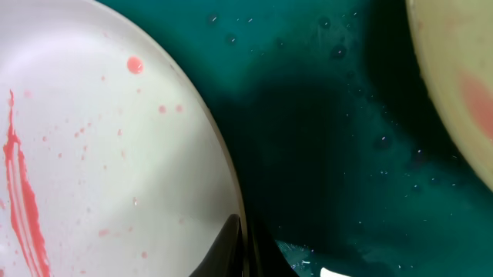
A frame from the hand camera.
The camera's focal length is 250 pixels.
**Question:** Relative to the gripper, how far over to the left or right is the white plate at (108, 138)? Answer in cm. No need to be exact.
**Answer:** Left 6 centimetres.

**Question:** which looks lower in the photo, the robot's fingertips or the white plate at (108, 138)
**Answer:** The robot's fingertips.

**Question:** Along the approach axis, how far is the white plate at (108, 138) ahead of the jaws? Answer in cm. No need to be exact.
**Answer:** Around 3 centimetres.

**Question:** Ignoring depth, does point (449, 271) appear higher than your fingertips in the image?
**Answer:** No.

